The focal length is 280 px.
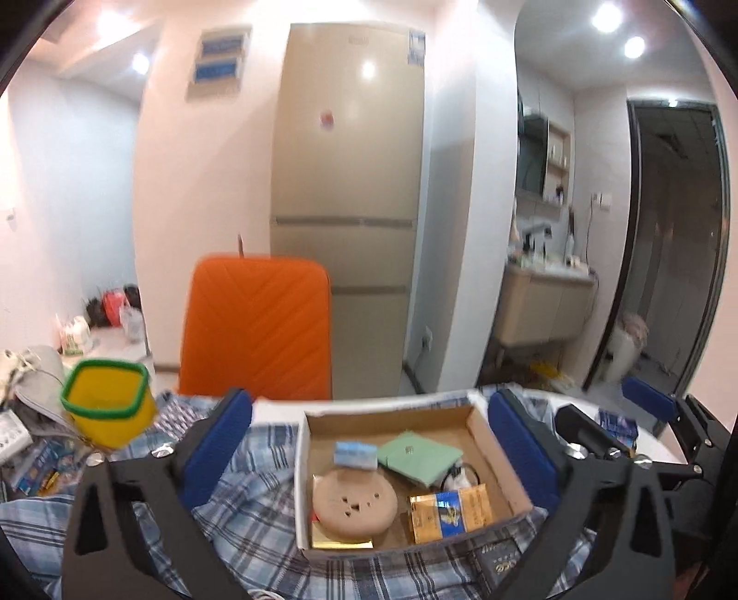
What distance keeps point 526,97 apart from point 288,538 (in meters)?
2.288

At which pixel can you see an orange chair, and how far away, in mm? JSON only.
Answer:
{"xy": [256, 328], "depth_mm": 571}

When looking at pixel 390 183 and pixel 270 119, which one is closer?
pixel 390 183

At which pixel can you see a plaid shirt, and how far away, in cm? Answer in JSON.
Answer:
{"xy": [249, 499], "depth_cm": 24.0}

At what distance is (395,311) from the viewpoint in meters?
1.083

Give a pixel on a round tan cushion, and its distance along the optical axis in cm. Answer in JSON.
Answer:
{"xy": [354, 501], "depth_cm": 22.3}

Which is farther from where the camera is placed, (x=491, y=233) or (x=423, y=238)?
(x=423, y=238)

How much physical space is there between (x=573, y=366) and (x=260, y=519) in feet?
7.202

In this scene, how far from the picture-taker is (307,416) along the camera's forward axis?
0.330 metres

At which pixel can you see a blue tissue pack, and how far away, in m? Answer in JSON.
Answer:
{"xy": [354, 455], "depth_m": 0.246}

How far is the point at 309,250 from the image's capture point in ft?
3.059

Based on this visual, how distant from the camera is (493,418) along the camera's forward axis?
4.02 inches

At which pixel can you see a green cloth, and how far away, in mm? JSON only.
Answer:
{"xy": [418, 457], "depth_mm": 296}

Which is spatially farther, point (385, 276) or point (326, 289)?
point (385, 276)

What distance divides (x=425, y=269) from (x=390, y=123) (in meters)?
0.843

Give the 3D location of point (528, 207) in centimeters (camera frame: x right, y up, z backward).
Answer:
(106.1, 66.2, -156.6)

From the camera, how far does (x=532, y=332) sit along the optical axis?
53.91 inches

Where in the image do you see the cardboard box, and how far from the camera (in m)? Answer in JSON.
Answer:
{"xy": [480, 416], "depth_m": 0.346}

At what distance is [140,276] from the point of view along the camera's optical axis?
1.258 metres

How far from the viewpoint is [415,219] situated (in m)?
0.968

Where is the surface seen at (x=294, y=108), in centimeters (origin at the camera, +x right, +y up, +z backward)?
(-24.2, 65.6, -74.3)

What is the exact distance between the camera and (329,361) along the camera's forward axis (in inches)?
22.02
